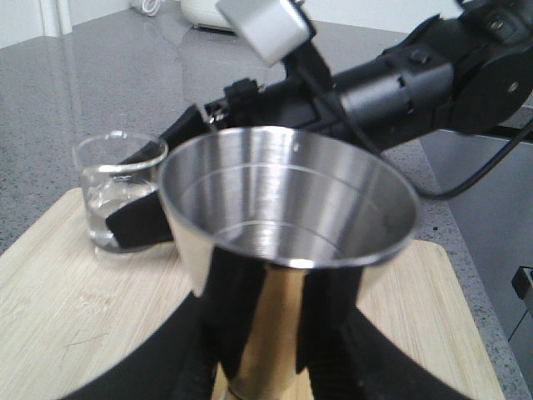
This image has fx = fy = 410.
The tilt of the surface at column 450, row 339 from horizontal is 3 deg.
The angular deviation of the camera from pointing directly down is 57 deg.
